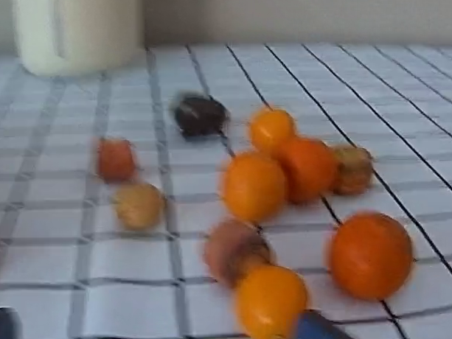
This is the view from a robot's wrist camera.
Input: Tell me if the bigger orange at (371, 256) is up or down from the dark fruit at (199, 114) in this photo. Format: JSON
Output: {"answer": "down"}
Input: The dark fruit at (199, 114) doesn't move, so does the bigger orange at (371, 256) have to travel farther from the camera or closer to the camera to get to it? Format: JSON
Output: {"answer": "farther"}
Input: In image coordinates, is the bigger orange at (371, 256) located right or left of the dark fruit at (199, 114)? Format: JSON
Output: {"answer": "right"}
